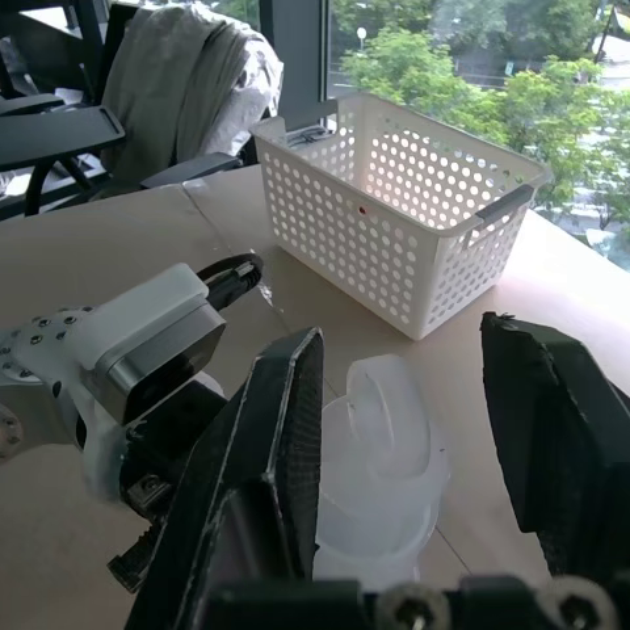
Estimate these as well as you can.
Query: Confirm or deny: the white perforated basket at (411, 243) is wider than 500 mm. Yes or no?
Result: no
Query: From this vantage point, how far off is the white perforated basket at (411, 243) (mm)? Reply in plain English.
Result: The depth is 420 mm.
